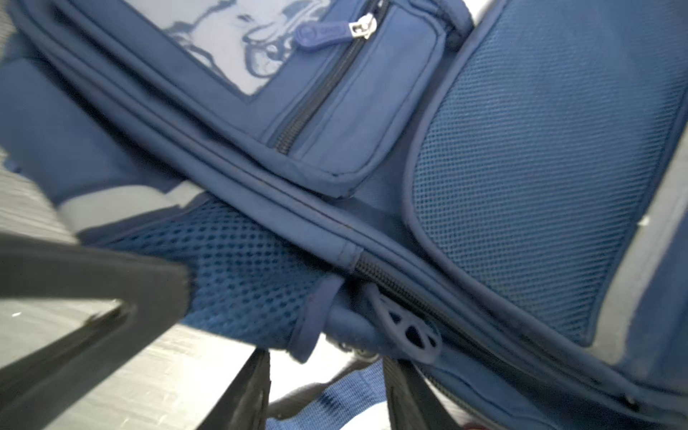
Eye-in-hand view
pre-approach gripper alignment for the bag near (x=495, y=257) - right 7.0 centimetres; up 2.8 centimetres
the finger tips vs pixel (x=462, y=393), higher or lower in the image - higher
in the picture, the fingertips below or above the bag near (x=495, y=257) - below
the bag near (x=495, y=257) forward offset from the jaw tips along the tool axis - 2.0 centimetres
